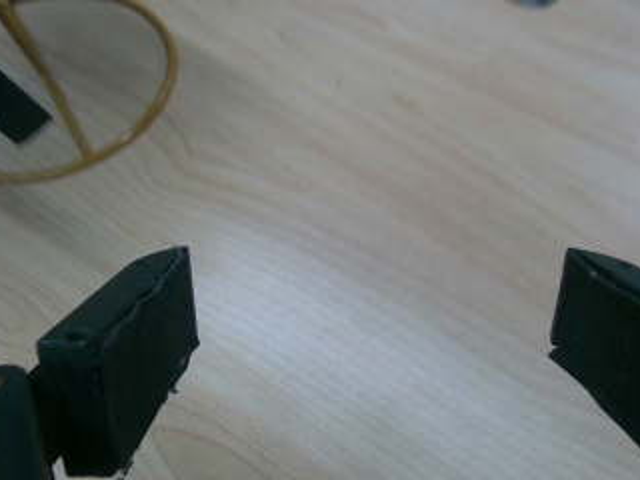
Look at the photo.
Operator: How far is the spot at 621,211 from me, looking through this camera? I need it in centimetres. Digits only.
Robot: 23.9
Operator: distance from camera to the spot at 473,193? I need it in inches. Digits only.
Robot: 9.5
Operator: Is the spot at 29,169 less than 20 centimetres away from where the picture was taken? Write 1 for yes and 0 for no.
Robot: 0
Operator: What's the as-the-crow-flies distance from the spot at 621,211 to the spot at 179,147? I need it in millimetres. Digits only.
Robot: 254
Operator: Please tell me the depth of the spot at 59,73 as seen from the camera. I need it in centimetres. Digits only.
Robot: 27.4
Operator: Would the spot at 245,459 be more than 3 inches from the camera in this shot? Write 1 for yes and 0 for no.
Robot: 1
